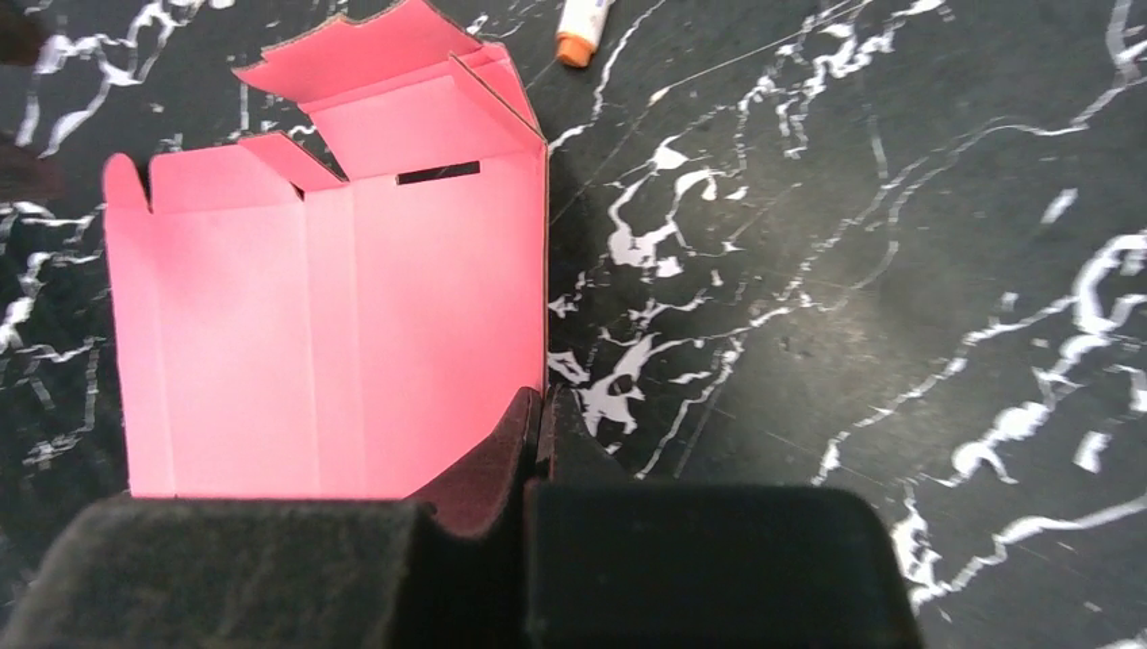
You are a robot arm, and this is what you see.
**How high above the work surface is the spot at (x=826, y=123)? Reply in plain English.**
The spot at (x=826, y=123) is 0.00 m above the work surface.

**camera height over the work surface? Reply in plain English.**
The camera is 0.19 m above the work surface.

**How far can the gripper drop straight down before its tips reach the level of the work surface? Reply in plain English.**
The fingertips are 0.05 m off the work surface.

